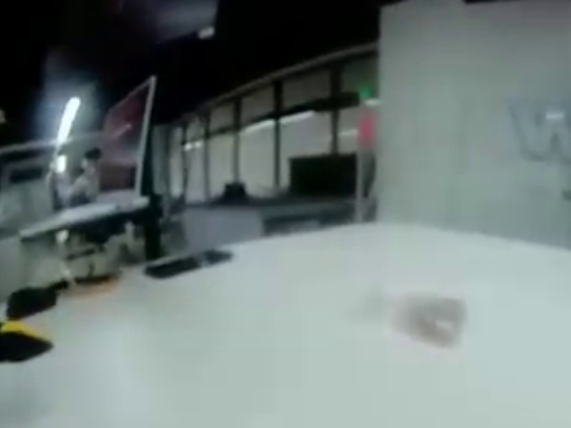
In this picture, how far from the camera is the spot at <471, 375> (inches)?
8.8 in

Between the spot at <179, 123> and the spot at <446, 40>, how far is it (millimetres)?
4198 mm

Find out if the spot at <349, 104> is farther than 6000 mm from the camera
No

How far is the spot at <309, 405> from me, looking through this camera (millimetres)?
211 mm

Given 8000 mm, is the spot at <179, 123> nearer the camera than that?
Yes

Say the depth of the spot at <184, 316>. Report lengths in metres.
0.394 m

